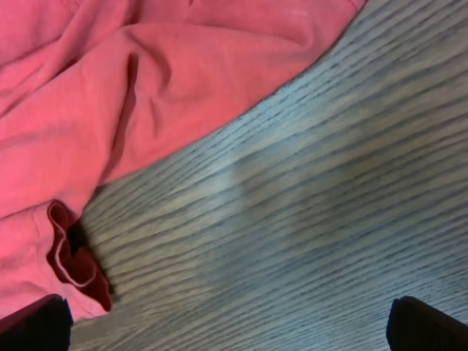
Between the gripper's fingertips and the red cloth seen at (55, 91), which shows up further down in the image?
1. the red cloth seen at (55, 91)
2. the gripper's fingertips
2. the gripper's fingertips
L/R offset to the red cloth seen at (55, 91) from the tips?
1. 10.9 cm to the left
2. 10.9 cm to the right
1. 10.9 cm to the left
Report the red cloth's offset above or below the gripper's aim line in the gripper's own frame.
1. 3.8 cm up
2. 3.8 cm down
1. 3.8 cm up
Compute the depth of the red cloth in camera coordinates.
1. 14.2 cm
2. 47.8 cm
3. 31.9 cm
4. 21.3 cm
4. 21.3 cm
